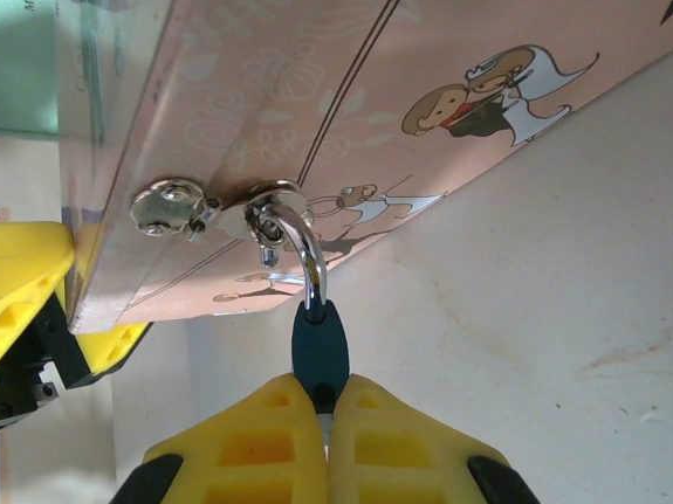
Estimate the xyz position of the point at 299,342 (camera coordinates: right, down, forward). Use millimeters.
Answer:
(-8, 18, 93)

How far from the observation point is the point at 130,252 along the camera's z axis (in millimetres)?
106

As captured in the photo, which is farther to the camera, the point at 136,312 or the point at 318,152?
the point at 136,312

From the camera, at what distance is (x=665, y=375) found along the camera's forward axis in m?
0.09

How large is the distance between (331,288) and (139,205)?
0.10 metres

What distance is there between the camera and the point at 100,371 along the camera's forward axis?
0.710ft

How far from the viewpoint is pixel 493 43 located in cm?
6.6

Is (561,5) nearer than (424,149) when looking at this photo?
Yes

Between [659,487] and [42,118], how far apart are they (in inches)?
17.27

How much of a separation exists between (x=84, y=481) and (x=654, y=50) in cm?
74.3

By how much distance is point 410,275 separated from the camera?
141 millimetres

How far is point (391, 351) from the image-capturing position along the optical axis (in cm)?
14.9

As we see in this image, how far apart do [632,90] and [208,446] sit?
9.9 centimetres

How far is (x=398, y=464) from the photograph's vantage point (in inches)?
2.82

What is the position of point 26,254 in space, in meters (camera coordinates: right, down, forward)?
(-0.101, 0.001, 0.144)

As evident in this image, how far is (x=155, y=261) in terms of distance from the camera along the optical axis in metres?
0.12

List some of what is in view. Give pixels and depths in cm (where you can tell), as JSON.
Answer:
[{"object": "padlock", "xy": [322, 347], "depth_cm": 9.3}, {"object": "latch", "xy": [170, 207]}, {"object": "key", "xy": [322, 427]}]

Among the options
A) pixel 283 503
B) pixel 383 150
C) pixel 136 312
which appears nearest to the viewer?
pixel 283 503
